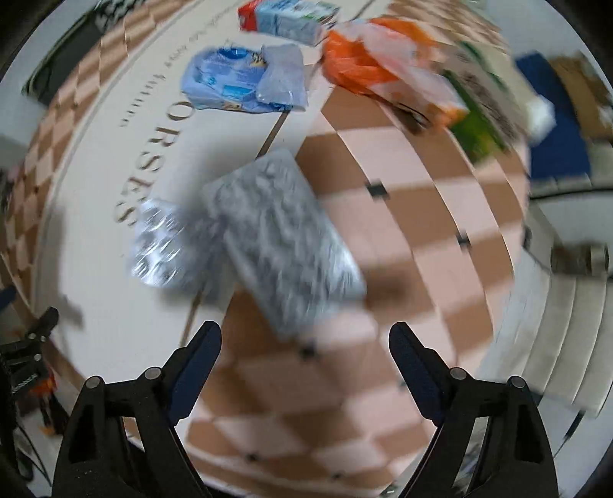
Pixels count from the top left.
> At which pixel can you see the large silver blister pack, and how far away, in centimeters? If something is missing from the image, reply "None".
(283, 238), 13.5 cm
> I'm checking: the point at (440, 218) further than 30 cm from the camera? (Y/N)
N.
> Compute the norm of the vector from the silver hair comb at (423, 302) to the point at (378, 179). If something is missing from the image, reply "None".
None
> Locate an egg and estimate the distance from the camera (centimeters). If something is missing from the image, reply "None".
None
